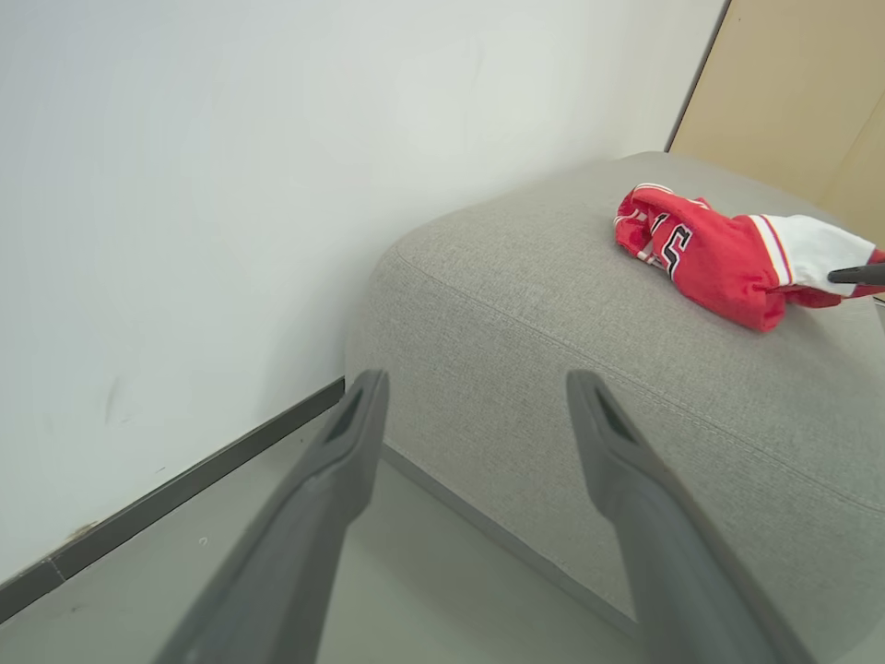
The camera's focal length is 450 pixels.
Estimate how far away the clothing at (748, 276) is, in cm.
43.0
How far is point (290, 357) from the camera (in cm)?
60.3
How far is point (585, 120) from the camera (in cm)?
100.3
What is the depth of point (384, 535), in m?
0.584
